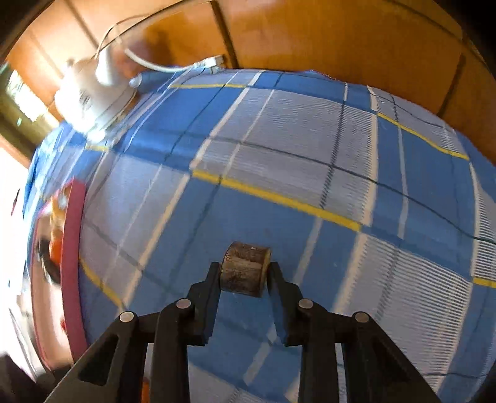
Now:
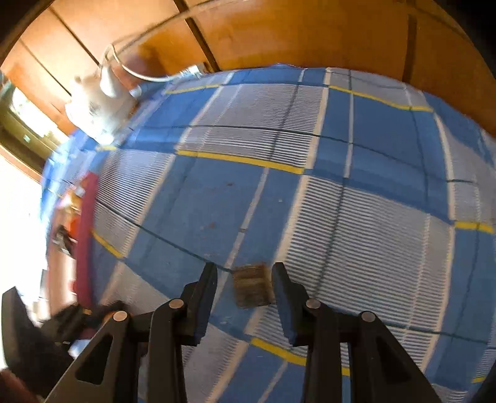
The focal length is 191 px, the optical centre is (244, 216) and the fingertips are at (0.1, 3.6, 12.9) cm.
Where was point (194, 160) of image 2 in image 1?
[216, 189]
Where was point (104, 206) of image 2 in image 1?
[94, 230]
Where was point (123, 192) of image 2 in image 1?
[119, 216]
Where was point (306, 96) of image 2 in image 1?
[355, 122]
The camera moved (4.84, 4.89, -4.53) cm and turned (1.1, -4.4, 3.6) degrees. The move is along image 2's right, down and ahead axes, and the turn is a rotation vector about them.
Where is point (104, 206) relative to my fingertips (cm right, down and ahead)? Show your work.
Match in image 1: (94, 230)
Lens distortion: too large to triangulate
Estimated depth ≈ 24.8 cm
Right of the camera ≈ -22.5 cm
Down from the camera ≈ -1.6 cm
From the fingertips = (right, down, depth) − fingertips = (-22.5, -1.6, 24.8) − (0.1, 3.6, 12.9) = (-22.6, -5.2, 11.9) cm
Between the fingers? no
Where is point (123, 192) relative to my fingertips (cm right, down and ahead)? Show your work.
Match in image 1: (119, 216)
Lens distortion: too large to triangulate
Estimated depth ≈ 24.8 cm
Right of the camera ≈ -18.4 cm
Down from the camera ≈ -3.6 cm
From the fingertips = (right, down, depth) − fingertips = (-18.4, -3.6, 24.8) − (0.1, 3.6, 12.9) = (-18.5, -7.2, 11.9) cm
Between the fingers? no
